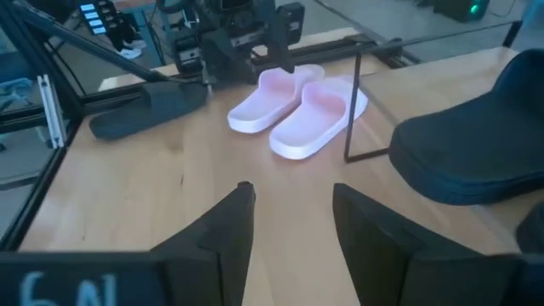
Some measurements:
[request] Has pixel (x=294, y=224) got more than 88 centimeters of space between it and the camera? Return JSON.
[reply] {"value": false}
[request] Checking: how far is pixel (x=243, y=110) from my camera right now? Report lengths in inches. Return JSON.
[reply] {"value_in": 20.5}
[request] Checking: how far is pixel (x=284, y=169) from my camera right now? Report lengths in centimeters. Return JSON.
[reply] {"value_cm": 43.6}
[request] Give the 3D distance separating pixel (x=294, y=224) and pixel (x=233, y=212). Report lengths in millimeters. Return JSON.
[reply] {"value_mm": 296}
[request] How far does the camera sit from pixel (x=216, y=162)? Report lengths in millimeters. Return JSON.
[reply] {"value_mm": 465}
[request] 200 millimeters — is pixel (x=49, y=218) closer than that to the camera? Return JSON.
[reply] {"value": false}
